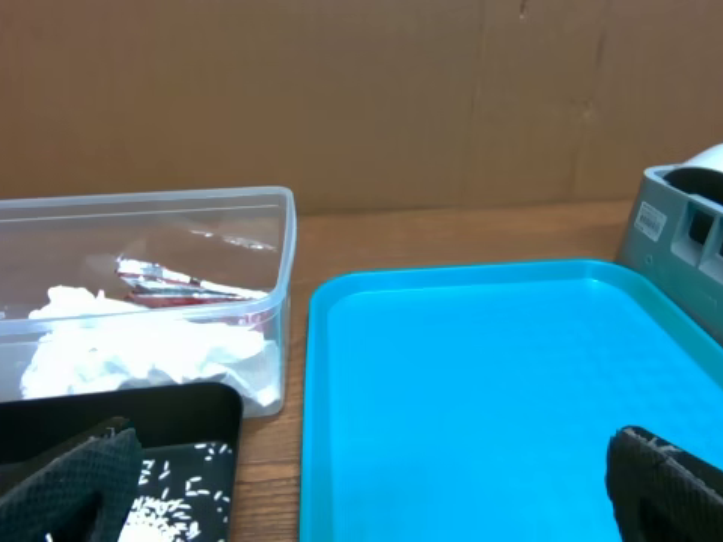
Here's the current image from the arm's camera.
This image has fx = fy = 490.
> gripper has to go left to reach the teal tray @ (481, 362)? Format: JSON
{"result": false}
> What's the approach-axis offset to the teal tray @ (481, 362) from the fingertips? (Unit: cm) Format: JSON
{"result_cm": 23}
